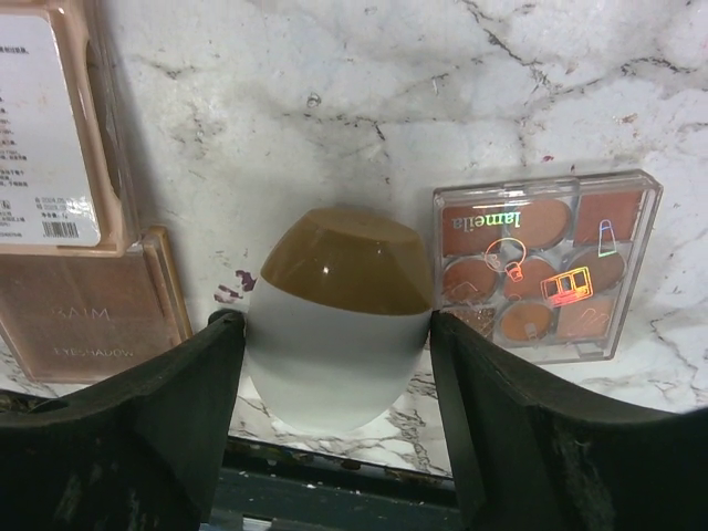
Input: Check whether the small palette sits less than 0.045 m away from the jaw tips. Answer yes or no.
Output: no
